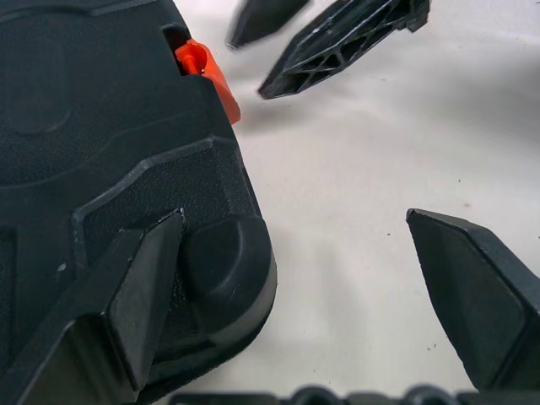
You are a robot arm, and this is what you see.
- measured distance the latch at pixel (206,71) to point (99,117): 4.9 centimetres
- the latch at pixel (206,71) distance from lens: 14.3 centimetres
- Distance (point (283,119), point (8,165)): 13.6 centimetres
- camera-nearest of point (8,165) and point (335,325): point (8,165)
- nearer the camera, point (467,33) or point (99,117): point (99,117)
- distance from point (62,267) to point (467,33): 29.7 centimetres
- point (250,299) ↔ point (335,325) distance: 6.4 centimetres
- which farther point (250,299) vs point (283,119): point (283,119)
